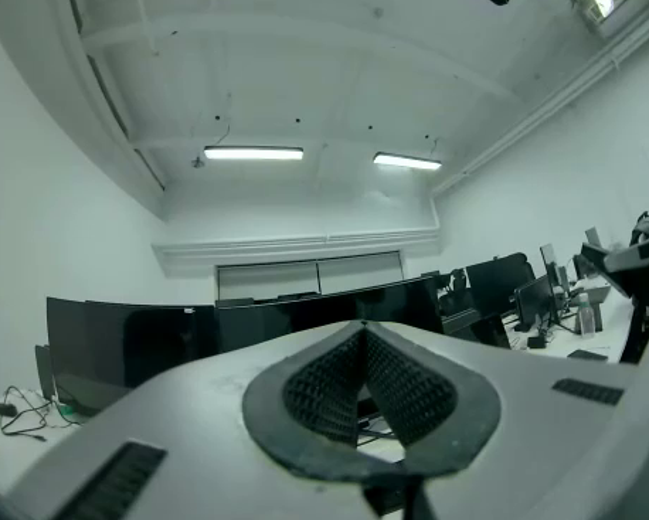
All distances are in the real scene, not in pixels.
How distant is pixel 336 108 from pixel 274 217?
216.6 centimetres

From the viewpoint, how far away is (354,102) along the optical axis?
2.37 metres

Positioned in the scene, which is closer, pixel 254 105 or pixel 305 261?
pixel 254 105

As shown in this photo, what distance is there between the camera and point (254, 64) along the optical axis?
1.75 m

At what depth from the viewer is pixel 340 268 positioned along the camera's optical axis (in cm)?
446.9

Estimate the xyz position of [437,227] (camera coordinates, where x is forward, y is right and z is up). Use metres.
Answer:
(4.320, 2.515, 0.678)

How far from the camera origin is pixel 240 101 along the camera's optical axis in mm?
2210

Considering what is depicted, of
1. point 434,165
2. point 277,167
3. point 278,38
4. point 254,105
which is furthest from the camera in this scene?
point 277,167

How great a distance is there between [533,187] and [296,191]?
4.15m

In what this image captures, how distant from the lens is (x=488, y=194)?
9.975ft

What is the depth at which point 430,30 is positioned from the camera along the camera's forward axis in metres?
1.25

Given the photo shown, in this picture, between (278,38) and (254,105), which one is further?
(254,105)

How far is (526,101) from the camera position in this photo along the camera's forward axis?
1770 mm

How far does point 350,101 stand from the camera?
234.5 cm

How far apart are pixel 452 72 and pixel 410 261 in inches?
147.49

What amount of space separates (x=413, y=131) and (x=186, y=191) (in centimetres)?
418.0

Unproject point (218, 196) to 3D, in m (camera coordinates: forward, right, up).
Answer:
(3.703, -1.957, 1.093)

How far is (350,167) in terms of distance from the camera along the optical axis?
374.7 cm

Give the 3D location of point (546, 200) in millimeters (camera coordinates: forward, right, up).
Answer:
(2051, 3256, 745)

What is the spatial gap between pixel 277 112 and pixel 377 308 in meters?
2.91

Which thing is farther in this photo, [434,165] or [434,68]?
[434,165]

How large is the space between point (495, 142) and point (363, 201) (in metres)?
2.75

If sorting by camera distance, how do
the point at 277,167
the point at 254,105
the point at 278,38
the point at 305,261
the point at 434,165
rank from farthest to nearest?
the point at 305,261
the point at 277,167
the point at 434,165
the point at 254,105
the point at 278,38
